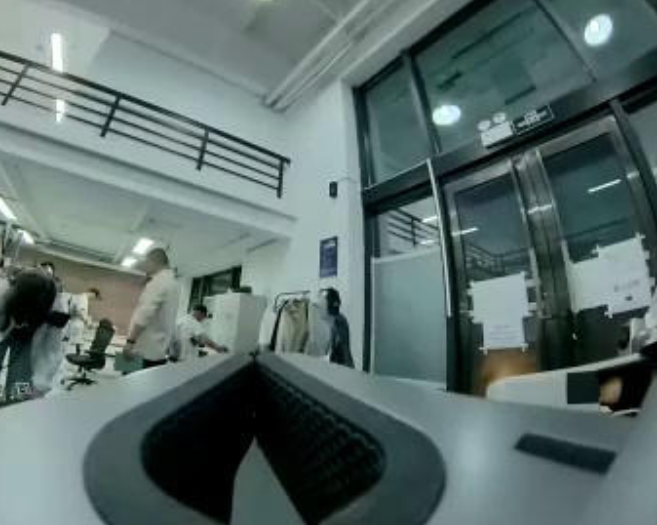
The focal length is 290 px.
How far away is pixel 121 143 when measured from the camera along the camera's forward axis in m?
2.43

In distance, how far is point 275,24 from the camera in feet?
11.32

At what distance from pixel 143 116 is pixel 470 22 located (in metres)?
4.13

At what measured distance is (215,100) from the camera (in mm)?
3652

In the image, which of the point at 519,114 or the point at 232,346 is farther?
the point at 232,346

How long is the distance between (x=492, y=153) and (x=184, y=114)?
3.61 m

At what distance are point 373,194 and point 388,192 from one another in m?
0.21

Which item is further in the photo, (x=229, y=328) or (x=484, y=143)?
(x=229, y=328)

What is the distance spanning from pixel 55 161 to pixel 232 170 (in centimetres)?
222.2

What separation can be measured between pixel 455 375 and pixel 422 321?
59.7cm

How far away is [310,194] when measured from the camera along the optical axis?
12.651 ft

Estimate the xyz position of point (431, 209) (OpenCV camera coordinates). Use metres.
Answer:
(1.068, -0.513, 3.027)

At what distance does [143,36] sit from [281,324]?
4288 millimetres

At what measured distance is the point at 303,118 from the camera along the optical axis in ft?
13.99

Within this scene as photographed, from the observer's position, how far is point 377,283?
3.35 metres

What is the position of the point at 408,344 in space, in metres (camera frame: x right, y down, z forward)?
(0.790, 0.803, 2.970)

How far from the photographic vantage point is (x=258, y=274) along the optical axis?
446.5 cm

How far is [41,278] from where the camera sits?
84.8 centimetres

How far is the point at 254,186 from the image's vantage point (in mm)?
3771

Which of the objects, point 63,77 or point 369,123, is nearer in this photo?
point 63,77

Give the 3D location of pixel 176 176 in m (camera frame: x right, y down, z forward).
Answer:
(-1.666, -0.934, 2.858)
